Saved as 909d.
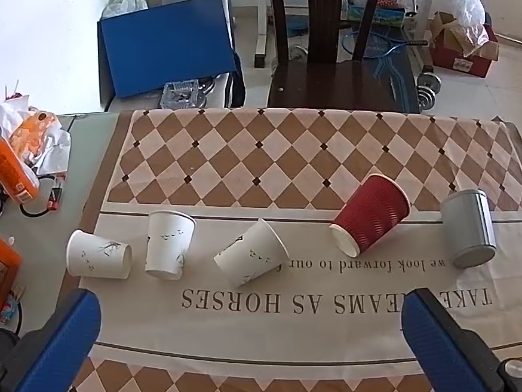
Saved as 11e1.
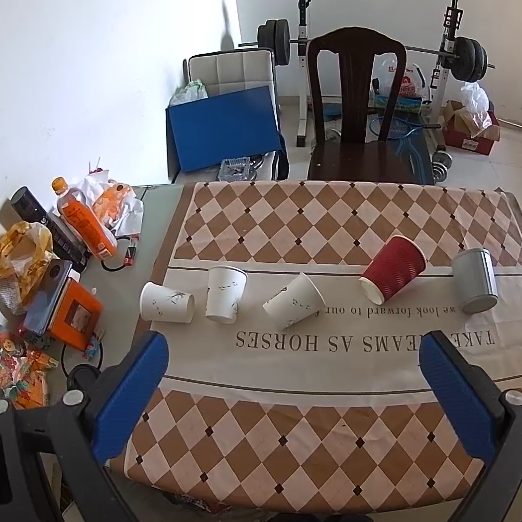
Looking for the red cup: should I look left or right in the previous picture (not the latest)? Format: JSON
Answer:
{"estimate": "right"}
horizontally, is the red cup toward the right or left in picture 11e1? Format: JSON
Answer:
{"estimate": "right"}
